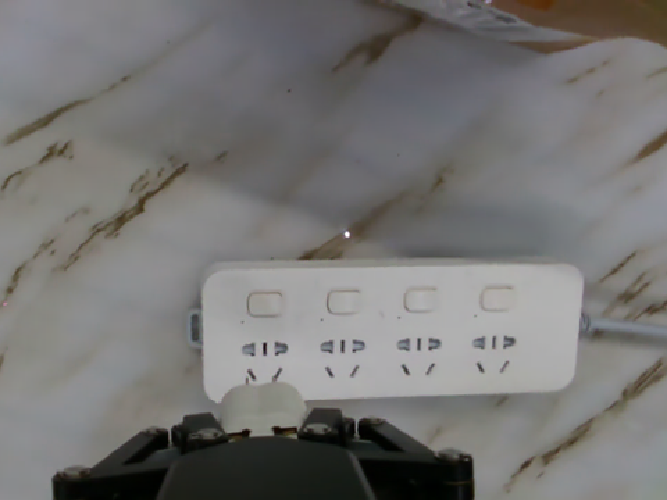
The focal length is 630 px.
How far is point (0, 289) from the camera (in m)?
0.34
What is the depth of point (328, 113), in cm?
34.0
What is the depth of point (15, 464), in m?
0.35
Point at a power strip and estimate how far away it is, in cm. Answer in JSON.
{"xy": [420, 327], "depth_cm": 33.8}
